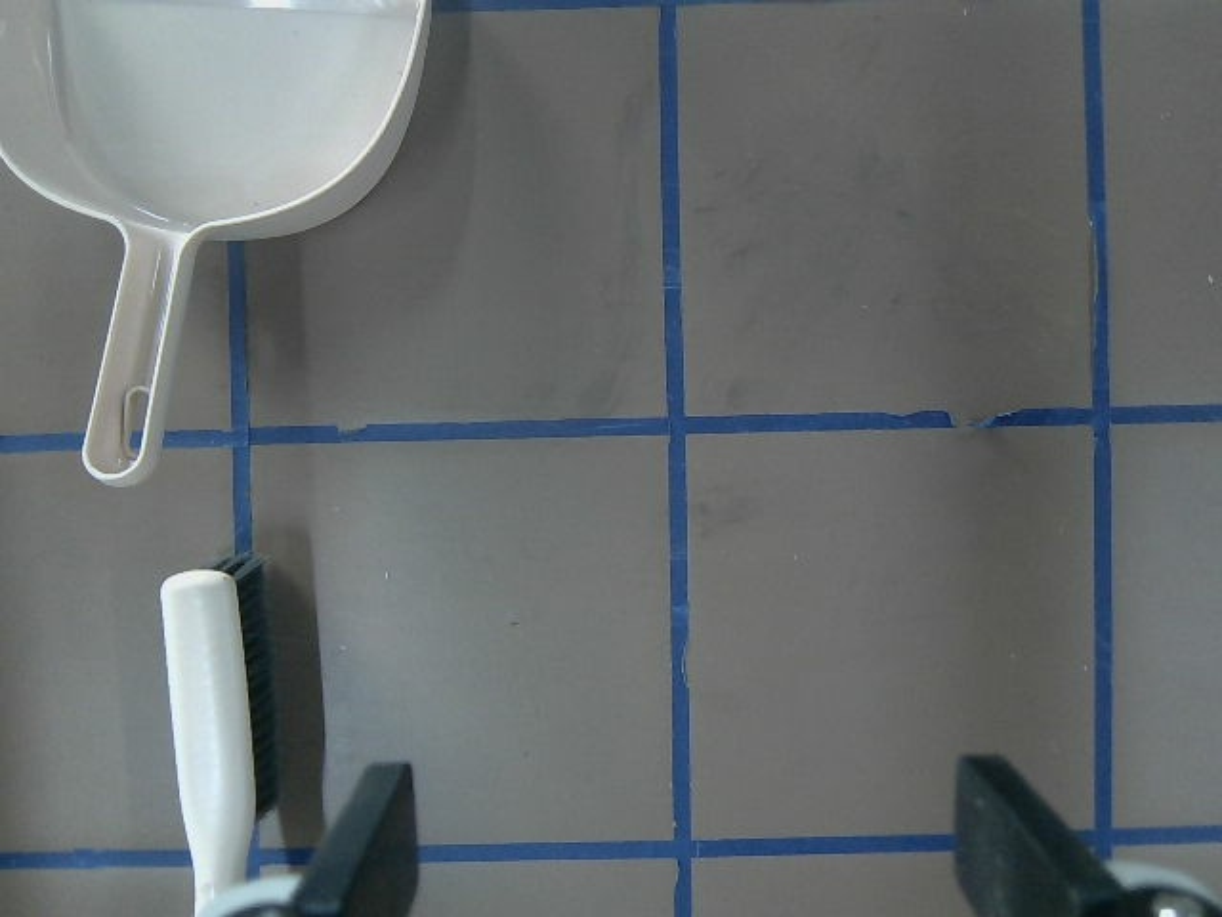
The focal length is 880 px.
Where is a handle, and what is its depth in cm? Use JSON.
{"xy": [159, 258], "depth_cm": 43.4}
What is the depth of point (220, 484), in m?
0.495
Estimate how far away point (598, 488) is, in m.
0.494
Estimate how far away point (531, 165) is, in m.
0.490
